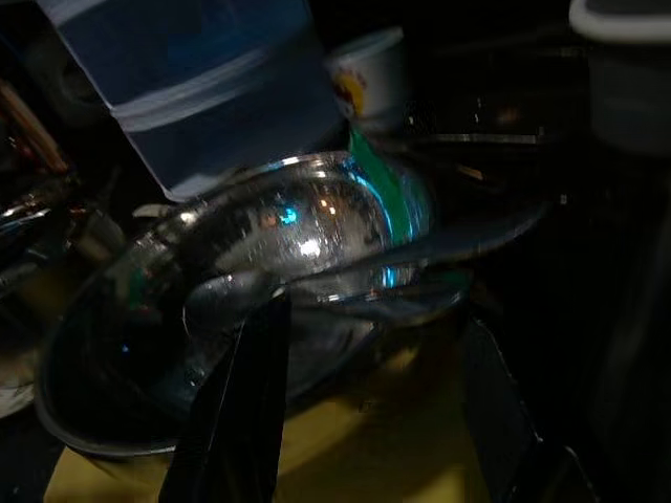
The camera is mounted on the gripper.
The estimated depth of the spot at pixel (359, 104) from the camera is 41.5 centimetres.
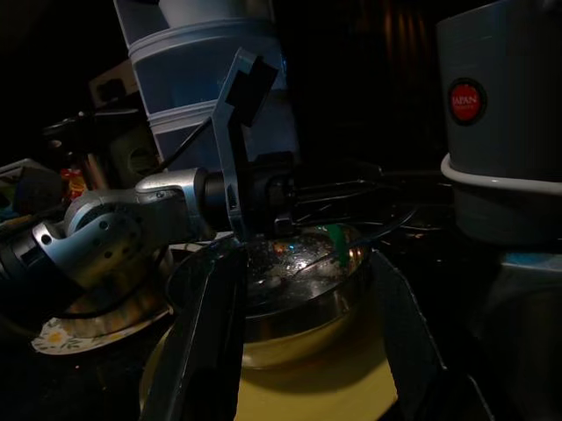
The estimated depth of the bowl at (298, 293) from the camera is 29.7 centimetres.
